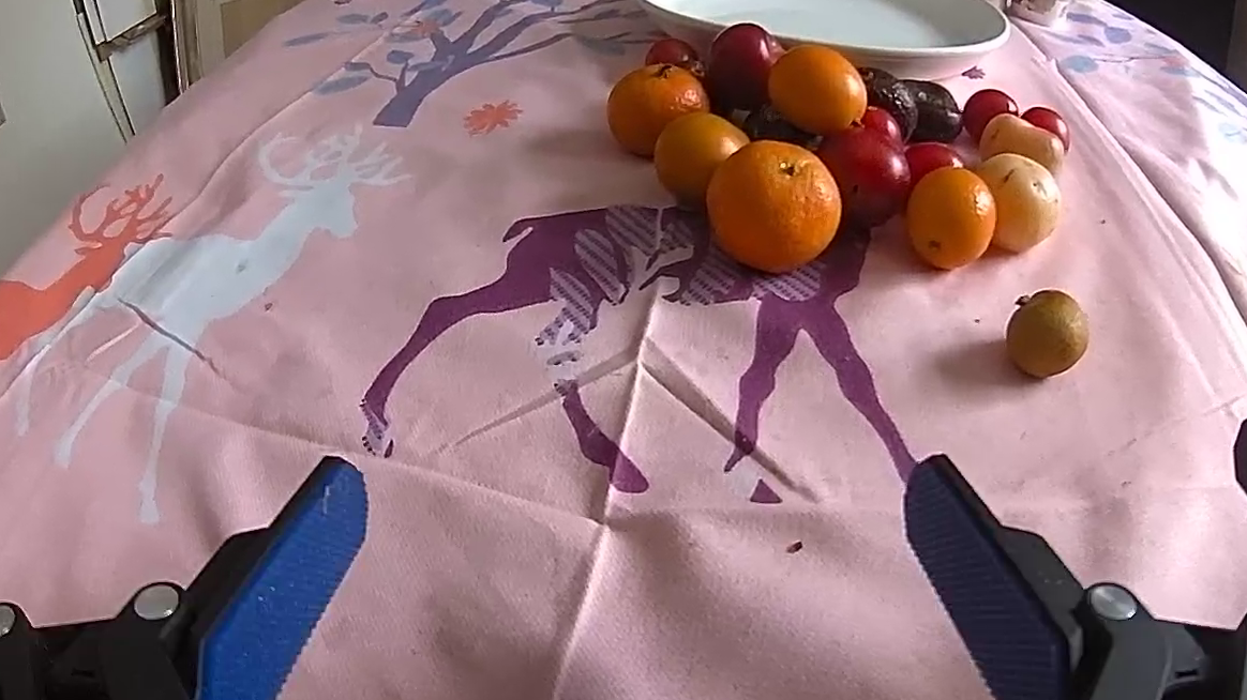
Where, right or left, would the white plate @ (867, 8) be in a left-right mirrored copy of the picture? Left.
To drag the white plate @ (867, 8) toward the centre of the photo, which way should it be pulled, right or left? Left.
